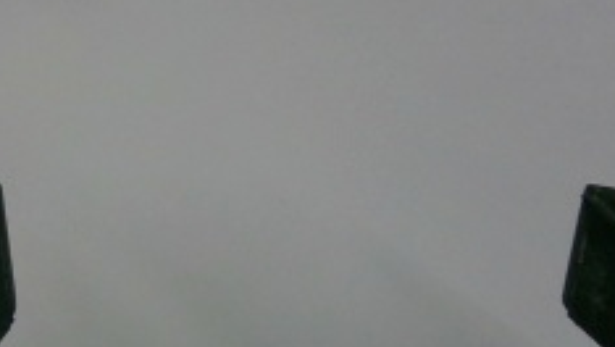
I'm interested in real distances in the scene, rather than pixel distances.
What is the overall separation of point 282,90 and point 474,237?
0.301ft

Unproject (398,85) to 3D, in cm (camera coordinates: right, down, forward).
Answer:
(3.6, -3.6, 23.9)

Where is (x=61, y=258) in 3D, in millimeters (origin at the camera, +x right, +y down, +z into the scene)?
(-72, 25, 160)

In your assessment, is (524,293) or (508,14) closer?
(524,293)

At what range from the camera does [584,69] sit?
0.866 feet

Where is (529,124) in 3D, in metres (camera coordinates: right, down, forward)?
(0.084, -0.019, 0.232)

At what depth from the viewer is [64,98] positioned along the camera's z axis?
0.684 feet

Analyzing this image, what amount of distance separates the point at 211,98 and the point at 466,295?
11.5 centimetres

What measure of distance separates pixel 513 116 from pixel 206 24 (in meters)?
0.14

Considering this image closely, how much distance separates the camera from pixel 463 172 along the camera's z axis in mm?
208

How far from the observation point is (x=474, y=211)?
0.20 m

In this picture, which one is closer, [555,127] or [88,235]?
[88,235]

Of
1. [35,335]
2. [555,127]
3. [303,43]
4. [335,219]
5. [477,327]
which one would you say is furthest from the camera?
[303,43]

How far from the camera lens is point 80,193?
0.18 meters

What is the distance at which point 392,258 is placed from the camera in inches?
6.99

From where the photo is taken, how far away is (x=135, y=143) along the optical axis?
0.645 feet

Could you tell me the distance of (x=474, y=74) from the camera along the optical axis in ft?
0.82

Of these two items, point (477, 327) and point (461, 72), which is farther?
point (461, 72)

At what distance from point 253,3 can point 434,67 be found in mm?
90

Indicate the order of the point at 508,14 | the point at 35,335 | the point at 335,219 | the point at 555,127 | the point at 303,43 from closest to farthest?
the point at 35,335
the point at 335,219
the point at 555,127
the point at 303,43
the point at 508,14

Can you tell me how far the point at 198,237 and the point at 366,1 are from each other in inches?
6.57

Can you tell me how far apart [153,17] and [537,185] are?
0.571ft

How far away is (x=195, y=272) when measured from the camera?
164 mm
